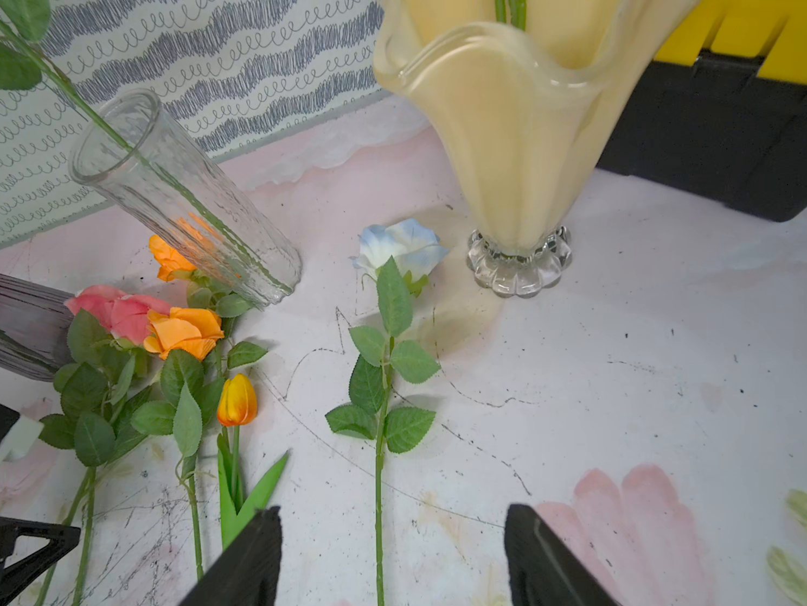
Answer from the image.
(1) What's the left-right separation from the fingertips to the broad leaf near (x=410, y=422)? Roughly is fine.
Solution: 16 millimeters to the right.
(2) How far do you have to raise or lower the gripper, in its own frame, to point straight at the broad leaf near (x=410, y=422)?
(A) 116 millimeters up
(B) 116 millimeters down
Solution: B
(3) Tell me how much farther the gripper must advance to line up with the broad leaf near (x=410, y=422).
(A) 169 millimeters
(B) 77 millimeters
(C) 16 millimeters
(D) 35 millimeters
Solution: A
